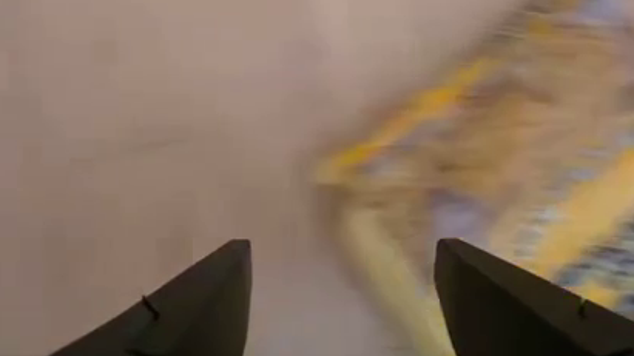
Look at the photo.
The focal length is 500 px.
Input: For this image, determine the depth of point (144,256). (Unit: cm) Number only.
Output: 16.9
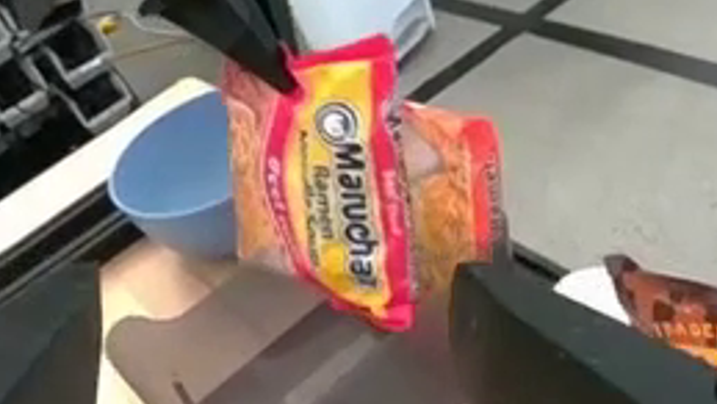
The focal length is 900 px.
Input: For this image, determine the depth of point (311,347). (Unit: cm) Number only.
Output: 54.5
